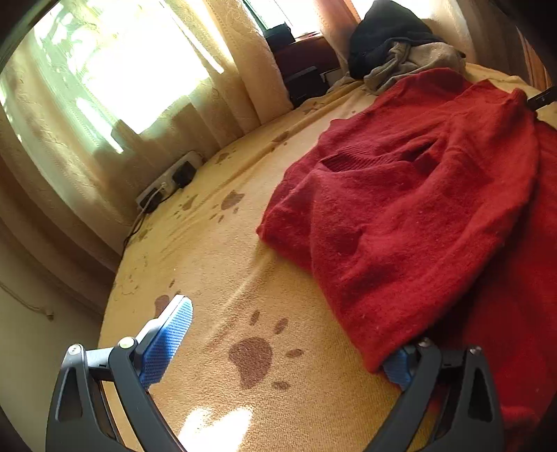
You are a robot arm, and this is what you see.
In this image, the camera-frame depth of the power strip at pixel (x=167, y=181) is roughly 48 centimetres.
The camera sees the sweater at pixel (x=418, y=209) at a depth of 11 centimetres.
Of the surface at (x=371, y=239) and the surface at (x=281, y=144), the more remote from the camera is the surface at (x=281, y=144).
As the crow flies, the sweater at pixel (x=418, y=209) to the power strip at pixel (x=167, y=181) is 53 centimetres.
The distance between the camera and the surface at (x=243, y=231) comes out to 25 centimetres.
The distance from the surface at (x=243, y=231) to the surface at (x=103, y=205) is 52 centimetres.
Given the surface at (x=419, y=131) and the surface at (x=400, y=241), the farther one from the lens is the surface at (x=419, y=131).
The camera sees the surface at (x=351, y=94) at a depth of 37 centimetres.
